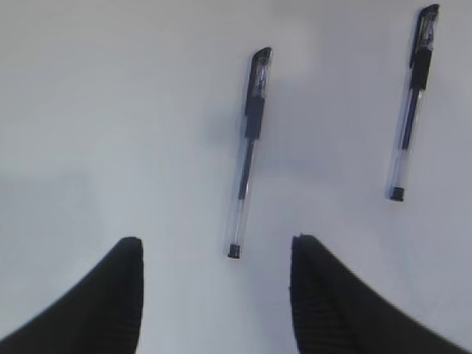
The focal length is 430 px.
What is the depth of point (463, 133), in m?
0.32
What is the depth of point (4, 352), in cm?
6.8
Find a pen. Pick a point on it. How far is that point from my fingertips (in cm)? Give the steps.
Where the fingertips would meet: pixel (217, 266), depth ≈ 12.0 cm
Pen: pixel (423, 38), depth ≈ 32.2 cm
Forward = object depth - fingertip depth = 32.2 - 12.0 = 20.2 cm
Right of the fingertips ≈ 15.5 cm
Down from the fingertips ≈ -11.6 cm
Distance = √(forward² + right² + down²) = √(20.2² + 15.5² + (-11.6)²) = 28.0 cm
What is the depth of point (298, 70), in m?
0.32
